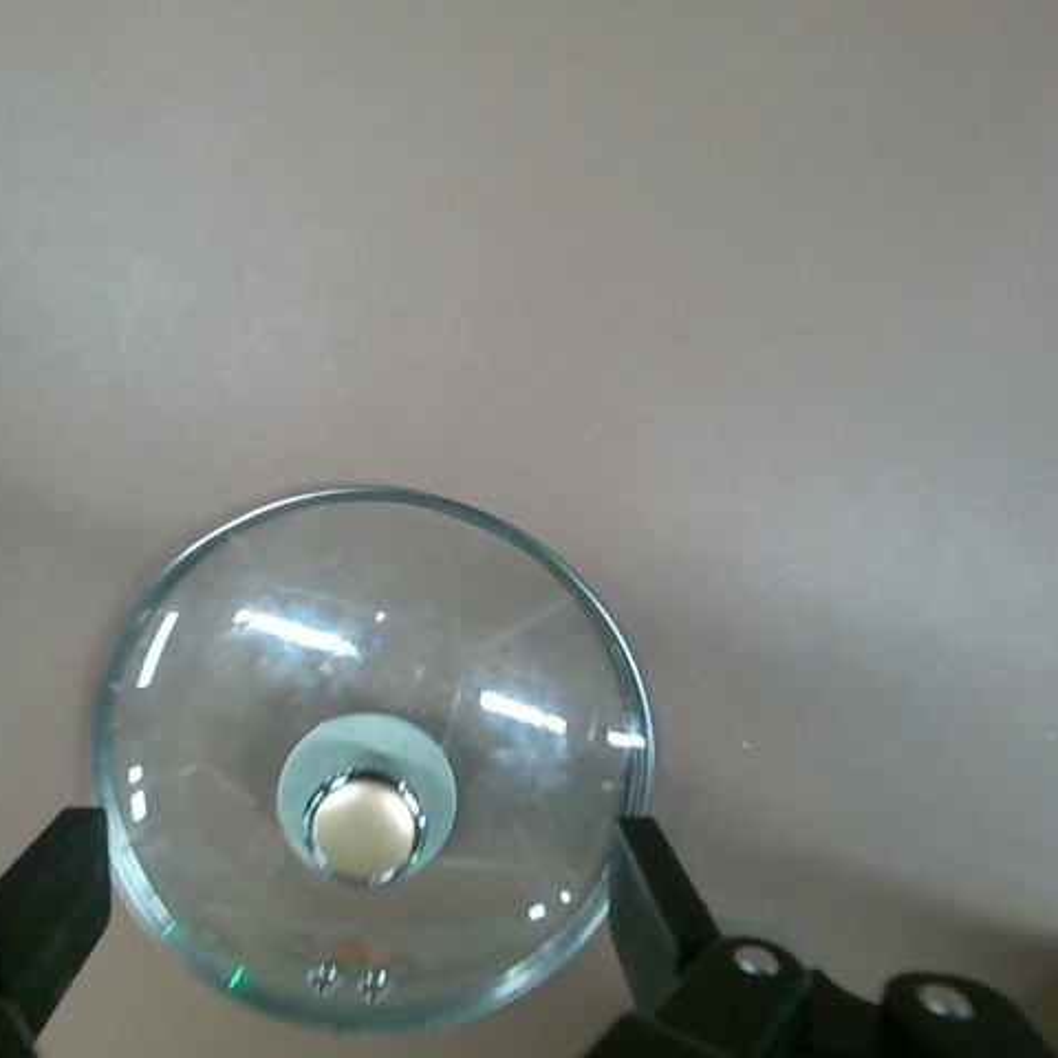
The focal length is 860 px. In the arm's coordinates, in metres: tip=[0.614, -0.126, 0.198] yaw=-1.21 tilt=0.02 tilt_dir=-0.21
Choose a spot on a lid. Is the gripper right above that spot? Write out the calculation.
Lid: at (364, 640)
Spot straight below the gripper: (387, 651)
Offset right in the image ≈ -0.009 m
Offset up in the image ≈ 0.005 m
Image right, in the arm's axes = (cos(yaw), sin(yaw)) = (cos(-1.21), sin(-1.21)) = (0.353, -0.936)
Image up, in the arm's axes = (-sin(yaw), cos(yaw)) = (0.936, 0.353)
Move = offset right × image right + offset up × image up = -0.009 × (0.353, -0.936) + 0.005 × (0.936, 0.353) = (0.002, 0.010) m
Goal = tip + move = (0.614, -0.126) + (0.002, 0.010) = (0.616, -0.116) m
Length of the move = √(0.002² + 0.010²) = 0.010 m
Lined up (within 0.02 m)? 0.010 < 0.02, so yes
